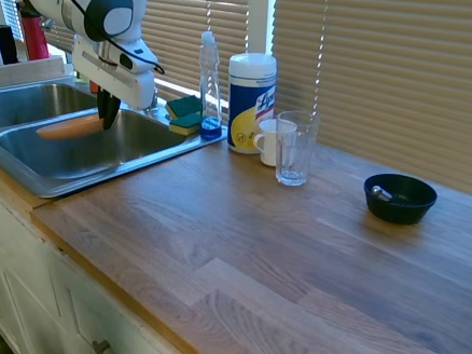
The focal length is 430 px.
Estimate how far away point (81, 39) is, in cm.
87.1
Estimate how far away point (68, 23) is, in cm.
71.1
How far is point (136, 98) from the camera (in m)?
0.85
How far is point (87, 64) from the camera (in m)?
0.89
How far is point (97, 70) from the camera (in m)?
0.88
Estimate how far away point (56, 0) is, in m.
0.69
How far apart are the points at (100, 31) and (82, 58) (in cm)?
20.7
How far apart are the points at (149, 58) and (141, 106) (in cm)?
9.2
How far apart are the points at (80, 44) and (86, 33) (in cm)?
18.5
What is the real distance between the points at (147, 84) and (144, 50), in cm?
6.7
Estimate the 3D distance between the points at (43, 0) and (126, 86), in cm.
20.8
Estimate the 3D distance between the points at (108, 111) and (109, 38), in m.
0.22
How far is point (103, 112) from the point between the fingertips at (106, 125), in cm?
3.8
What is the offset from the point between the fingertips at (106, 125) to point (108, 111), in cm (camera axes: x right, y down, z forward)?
1.5, -2.2, -4.0
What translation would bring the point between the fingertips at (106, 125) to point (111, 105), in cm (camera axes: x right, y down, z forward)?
2.6, -3.2, -5.5
